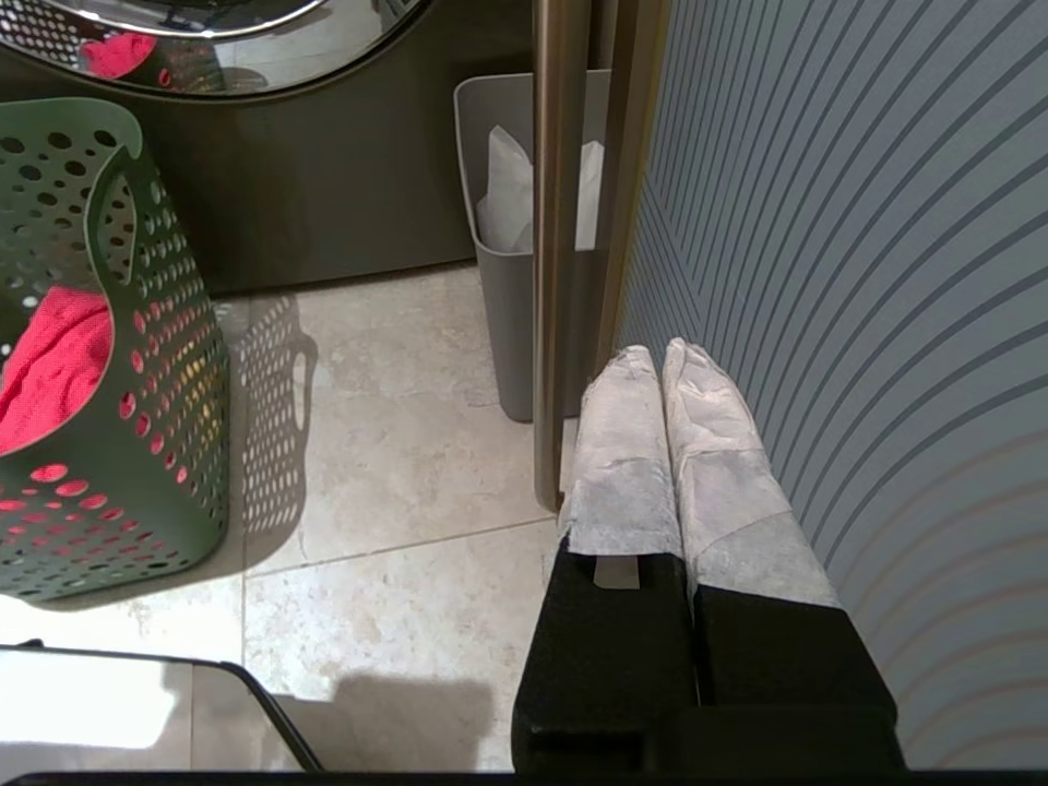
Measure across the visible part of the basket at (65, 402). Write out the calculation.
Actual size ≈ 47.3 cm
Opposite edges: (65, 98), (65, 599)
Size in the image = 599 - 98 = 501 px
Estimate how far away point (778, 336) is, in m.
0.305
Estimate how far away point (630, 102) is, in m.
0.354
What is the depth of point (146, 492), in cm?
58.5
